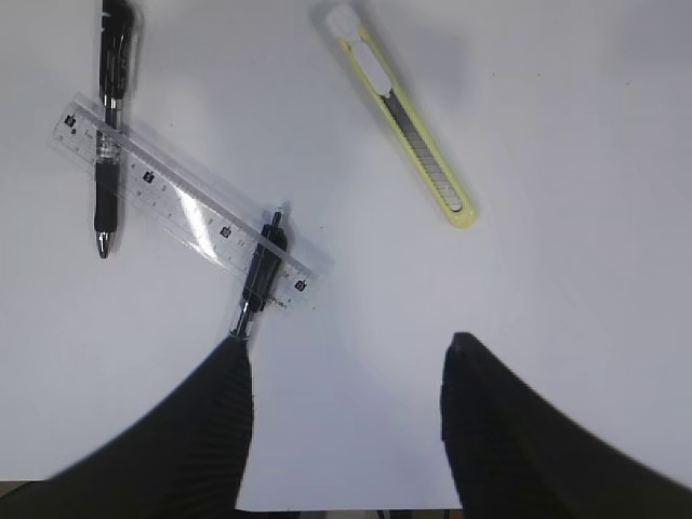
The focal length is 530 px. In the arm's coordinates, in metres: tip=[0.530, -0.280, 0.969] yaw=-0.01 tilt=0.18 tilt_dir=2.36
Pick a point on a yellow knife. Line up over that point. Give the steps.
Yellow knife: at (404, 131)
Spot straight below the gripper: (377, 191)
Gap right in the image ≈ 0.014 m
Gap up in the image ≈ 0.032 m
Image right, in the arm's axes = (cos(yaw), sin(yaw)) = (cos(-0.01), sin(-0.01)) = (1.000, -0.010)
Image up, in the arm's axes = (-sin(yaw), cos(yaw)) = (0.010, 1.000)
Move = gap right × image right + gap up × image up = 0.014 × (1.000, -0.010) + 0.032 × (0.010, 1.000) = (0.014, 0.032) m
New position = tip + move = (0.530, -0.280) + (0.014, 0.032) = (0.544, -0.248) m
Length of the move = √(0.014² + 0.032²) = 0.035 m
Lined up before moving (within 0.02 m)? 0.035 ≥ 0.02, so no
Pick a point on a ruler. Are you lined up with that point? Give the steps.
Ruler: at (183, 212)
Spot straight below the gripper: (377, 191)
Gap right in the image ≈ -0.105 m
Gap up in the image ≈ -0.012 m
Image right, in the arm's axes = (cos(yaw), sin(yaw)) = (cos(-0.01), sin(-0.01)) = (1.000, -0.010)
Image up, in the arm's axes = (-sin(yaw), cos(yaw)) = (0.010, 1.000)
Move = gap right × image right + gap up × image up = -0.105 × (1.000, -0.010) + (-0.012) × (0.010, 1.000) = (-0.105, -0.011) m
New position = tip + move = (0.530, -0.280) + (-0.105, -0.011) = (0.425, -0.291) m
Length of the move = √((-0.105)² + (-0.011)²) = 0.106 m
Lined up (within 0.02 m)? 0.106 ≥ 0.02, so no
